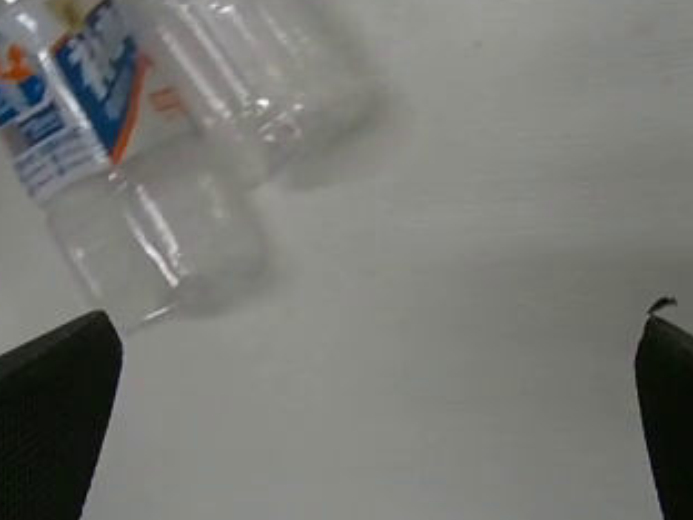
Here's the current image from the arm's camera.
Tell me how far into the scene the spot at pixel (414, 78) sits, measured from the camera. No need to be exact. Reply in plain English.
Maybe 36 cm.
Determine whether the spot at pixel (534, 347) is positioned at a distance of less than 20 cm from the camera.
no
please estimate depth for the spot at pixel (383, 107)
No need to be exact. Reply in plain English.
I'd estimate 37 cm.
